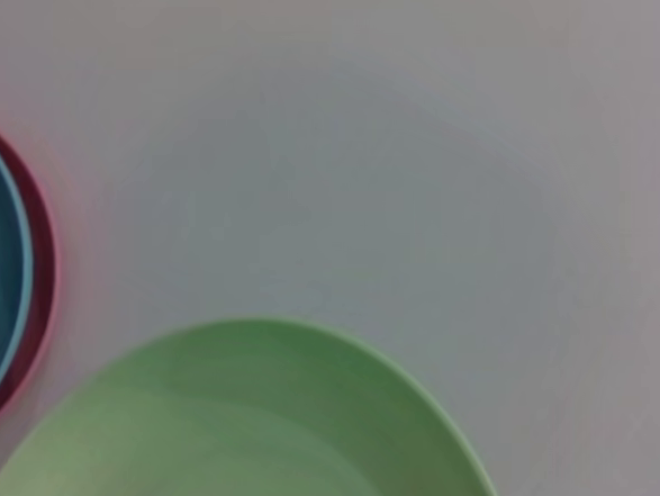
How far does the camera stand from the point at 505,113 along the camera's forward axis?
33.5cm

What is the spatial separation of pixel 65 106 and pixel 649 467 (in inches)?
13.53

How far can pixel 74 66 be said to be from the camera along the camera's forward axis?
0.362 m

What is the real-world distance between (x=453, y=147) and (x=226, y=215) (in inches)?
4.82

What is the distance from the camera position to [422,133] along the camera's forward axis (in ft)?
1.123

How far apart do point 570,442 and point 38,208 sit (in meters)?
0.292

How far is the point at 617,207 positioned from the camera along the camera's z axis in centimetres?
32.6

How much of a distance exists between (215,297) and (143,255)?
4.5 centimetres

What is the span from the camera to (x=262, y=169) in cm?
35.5

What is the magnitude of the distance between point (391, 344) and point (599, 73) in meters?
0.166

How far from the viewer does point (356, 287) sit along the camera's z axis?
351 mm

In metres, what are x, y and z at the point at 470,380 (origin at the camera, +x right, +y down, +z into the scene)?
(0.070, 0.066, 0.339)

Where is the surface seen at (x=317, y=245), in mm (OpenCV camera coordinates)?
(-6, -1, 353)

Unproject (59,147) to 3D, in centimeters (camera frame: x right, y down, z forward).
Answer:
(-14.4, -5.3, 36.8)

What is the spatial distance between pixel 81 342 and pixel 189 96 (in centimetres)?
14.4

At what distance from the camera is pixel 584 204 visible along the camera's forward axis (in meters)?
0.331

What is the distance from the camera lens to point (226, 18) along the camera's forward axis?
351 mm

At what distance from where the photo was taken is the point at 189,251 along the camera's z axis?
1.189 feet
